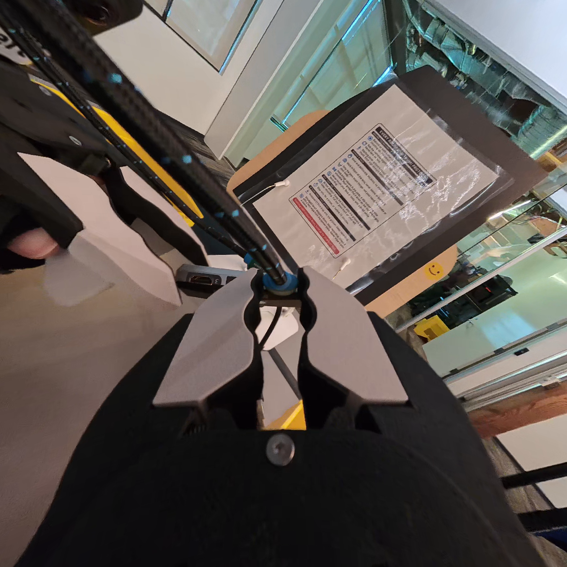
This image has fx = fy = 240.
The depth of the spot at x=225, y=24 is 247.1 centimetres.
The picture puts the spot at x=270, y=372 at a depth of 41.4 centimetres.
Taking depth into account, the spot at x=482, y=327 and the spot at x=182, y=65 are 527.9 centimetres apart.
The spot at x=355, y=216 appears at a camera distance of 36.4 centimetres.
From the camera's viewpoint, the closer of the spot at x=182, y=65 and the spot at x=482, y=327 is the spot at x=182, y=65.
